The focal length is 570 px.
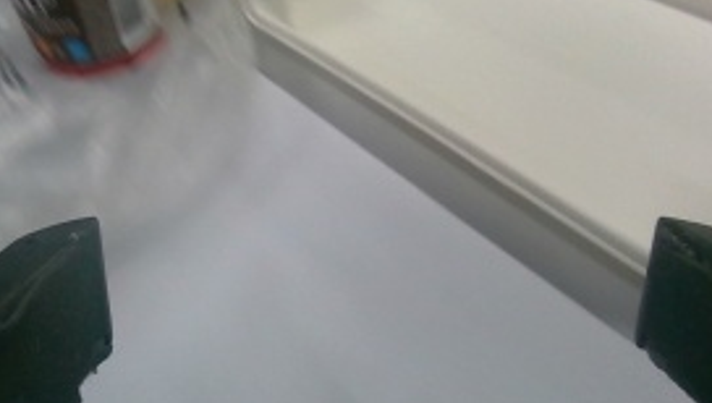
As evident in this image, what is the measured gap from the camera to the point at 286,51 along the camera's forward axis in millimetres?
258

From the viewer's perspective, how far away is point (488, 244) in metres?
0.21

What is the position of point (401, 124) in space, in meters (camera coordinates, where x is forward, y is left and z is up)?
(0.221, -0.017, 0.030)

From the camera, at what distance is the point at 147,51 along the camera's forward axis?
0.945ft

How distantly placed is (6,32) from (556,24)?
300 mm

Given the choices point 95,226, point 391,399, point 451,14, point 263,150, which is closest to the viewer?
point 95,226

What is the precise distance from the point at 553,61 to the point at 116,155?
0.21 m

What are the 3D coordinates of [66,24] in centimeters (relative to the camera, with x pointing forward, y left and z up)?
(25.5, 13.4, 8.2)

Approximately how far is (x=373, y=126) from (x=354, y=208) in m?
0.04

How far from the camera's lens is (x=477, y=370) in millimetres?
183

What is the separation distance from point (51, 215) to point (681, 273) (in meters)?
0.17

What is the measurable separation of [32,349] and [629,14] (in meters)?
0.34

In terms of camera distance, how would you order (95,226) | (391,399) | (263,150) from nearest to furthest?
(95,226), (391,399), (263,150)

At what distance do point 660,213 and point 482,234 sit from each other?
0.230 feet

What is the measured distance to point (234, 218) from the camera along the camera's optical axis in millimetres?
218

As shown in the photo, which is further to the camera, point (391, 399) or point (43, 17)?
point (43, 17)

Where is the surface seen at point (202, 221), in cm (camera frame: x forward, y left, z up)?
(21.7, 5.9, -0.8)

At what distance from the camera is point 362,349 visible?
0.605 feet

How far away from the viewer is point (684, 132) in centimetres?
25.5

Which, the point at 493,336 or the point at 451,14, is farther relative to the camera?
the point at 451,14

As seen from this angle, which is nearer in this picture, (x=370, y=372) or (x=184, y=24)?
(x=370, y=372)

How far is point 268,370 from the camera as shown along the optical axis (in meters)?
0.18

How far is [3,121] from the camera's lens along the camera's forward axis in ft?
0.68
